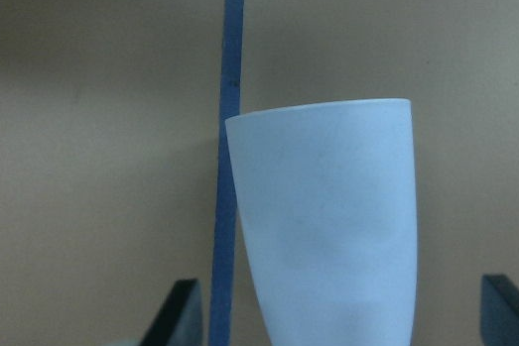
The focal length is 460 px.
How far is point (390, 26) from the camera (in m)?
0.26
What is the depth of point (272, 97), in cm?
24.0
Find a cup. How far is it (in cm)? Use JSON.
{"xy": [326, 230], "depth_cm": 16.9}
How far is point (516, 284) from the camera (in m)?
0.24
